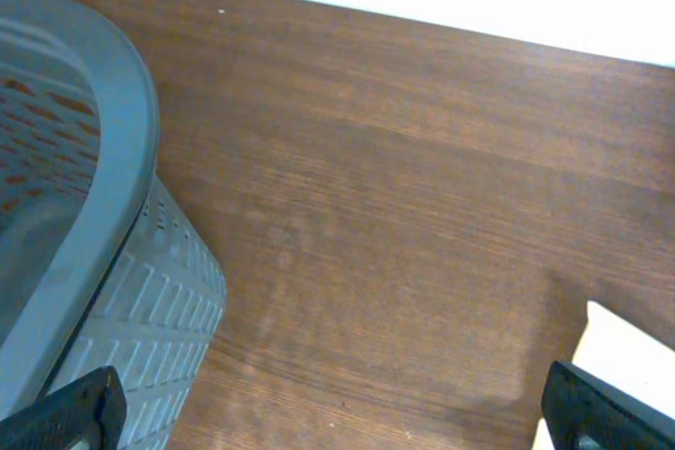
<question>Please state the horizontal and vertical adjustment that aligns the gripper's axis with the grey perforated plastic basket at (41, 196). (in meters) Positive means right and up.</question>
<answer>-0.285, -0.073</answer>
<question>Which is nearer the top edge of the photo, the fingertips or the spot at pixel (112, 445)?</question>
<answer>the fingertips</answer>
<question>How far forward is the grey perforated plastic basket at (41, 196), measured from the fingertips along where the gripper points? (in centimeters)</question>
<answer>31.1</answer>
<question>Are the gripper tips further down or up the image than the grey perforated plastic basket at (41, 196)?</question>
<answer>down</answer>
